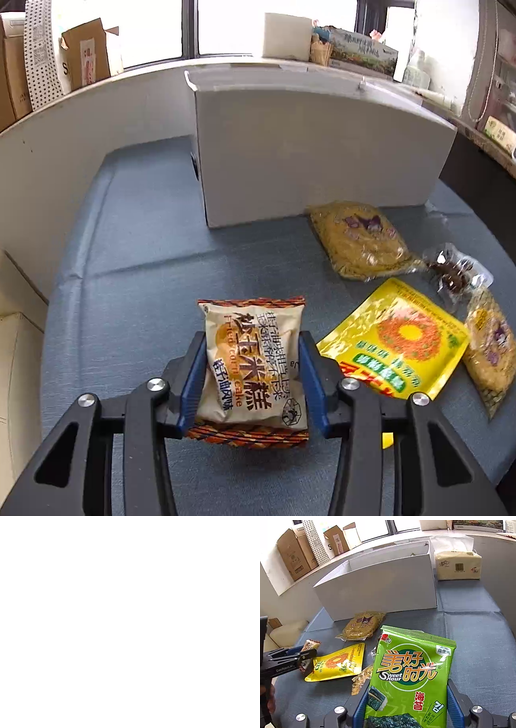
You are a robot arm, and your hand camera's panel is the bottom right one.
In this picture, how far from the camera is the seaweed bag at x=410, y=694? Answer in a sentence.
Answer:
The image puts the seaweed bag at x=410, y=694 at a depth of 9.1 centimeters.
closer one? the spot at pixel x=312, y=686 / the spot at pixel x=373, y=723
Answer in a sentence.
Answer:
Out of the spot at pixel x=312, y=686 and the spot at pixel x=373, y=723, closest to the camera is the spot at pixel x=373, y=723.
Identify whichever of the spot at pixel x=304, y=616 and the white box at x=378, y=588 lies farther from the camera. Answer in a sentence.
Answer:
Between the spot at pixel x=304, y=616 and the white box at x=378, y=588, the object deeper in the scene is the spot at pixel x=304, y=616.
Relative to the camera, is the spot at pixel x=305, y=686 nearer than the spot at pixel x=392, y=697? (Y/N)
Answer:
N
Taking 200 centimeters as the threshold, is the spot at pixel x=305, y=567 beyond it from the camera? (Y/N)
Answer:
N
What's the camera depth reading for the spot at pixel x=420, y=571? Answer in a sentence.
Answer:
Along the camera's viewing axis, the spot at pixel x=420, y=571 is 24.3 centimeters out.
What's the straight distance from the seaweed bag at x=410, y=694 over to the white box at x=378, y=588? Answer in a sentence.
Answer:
From the seaweed bag at x=410, y=694 to the white box at x=378, y=588 it is 23.6 centimeters.
